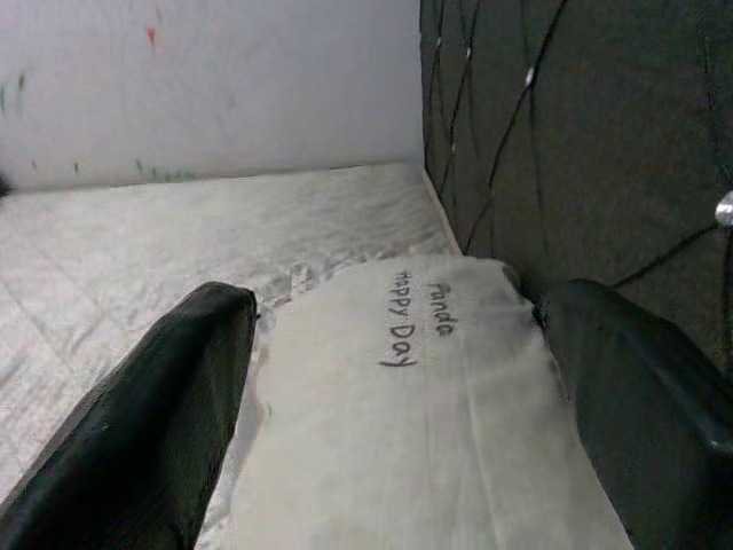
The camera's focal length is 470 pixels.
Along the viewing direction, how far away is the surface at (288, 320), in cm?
57cm.
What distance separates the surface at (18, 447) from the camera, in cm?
56cm.
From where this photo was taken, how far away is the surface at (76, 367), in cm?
68cm.
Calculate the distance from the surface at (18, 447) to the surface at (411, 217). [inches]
30in.
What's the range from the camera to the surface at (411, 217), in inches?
40in.
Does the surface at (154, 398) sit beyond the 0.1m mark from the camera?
No.
